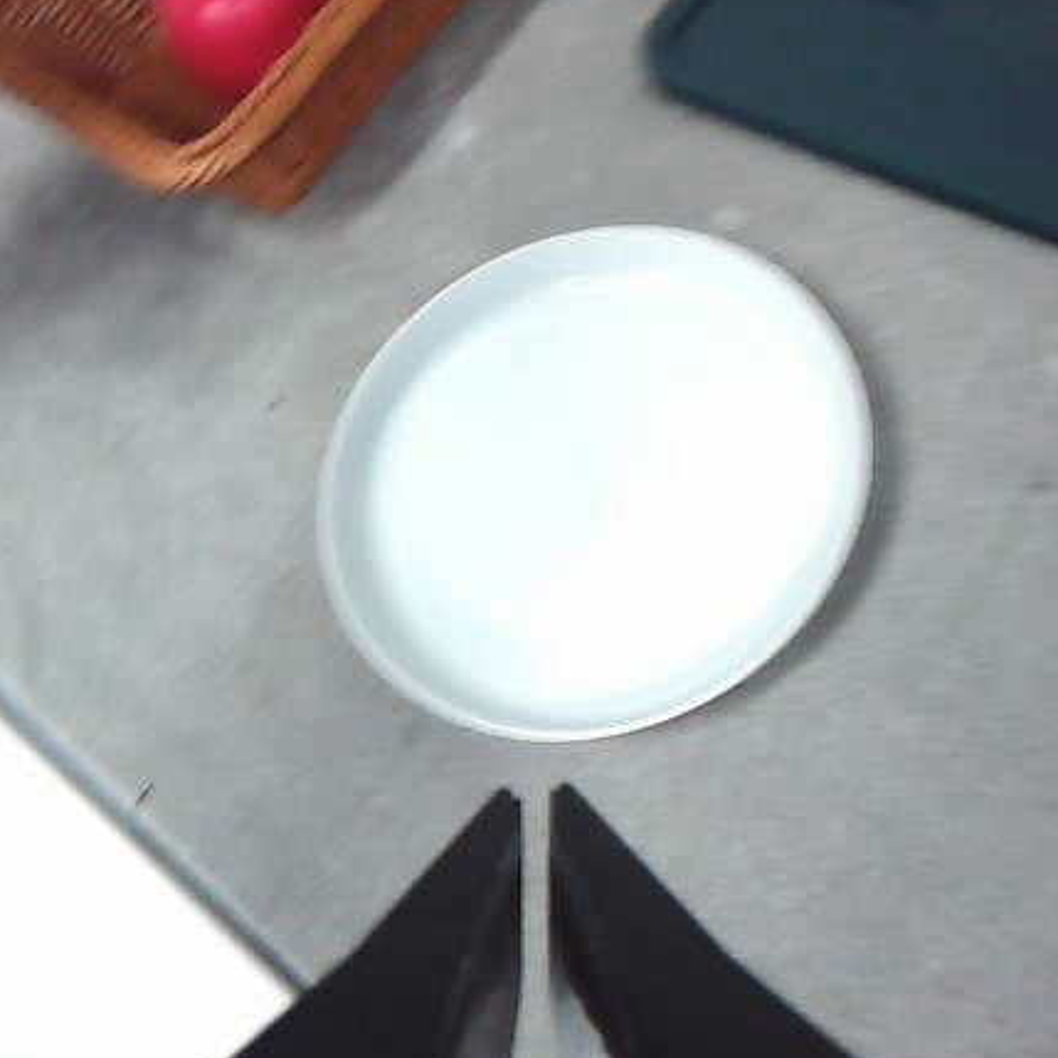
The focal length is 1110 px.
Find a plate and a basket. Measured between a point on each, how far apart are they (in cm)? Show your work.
Plate: pixel (600, 462), depth ≈ 38.1 cm
Basket: pixel (62, 40), depth ≈ 51.8 cm
Difference in the image plane ≈ 31.7 cm
Depth difference = 51.8 − 38.1 = 13.7 cm
Distance = √(difference in the image plane² + depth difference²) = √(31.7² + 13.7²) = 34.5 cm
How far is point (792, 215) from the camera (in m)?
0.40
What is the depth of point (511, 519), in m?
0.39
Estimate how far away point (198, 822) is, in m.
0.39
